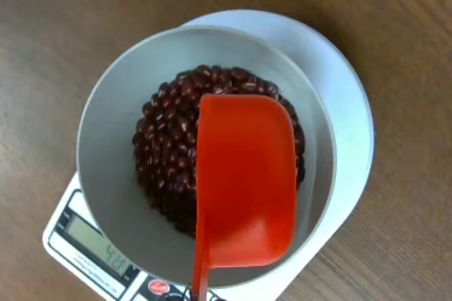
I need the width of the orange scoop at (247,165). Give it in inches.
Around 1.1 inches, I'd say.

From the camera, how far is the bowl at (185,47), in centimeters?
The depth is 18.7 centimeters.

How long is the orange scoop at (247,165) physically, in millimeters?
I'd guess 52 millimeters.

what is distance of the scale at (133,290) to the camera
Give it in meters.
I'd estimate 0.273 meters.

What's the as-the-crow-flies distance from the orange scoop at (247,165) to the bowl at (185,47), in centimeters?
It's about 9.7 centimeters.

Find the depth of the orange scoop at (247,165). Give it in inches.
4.4 inches.

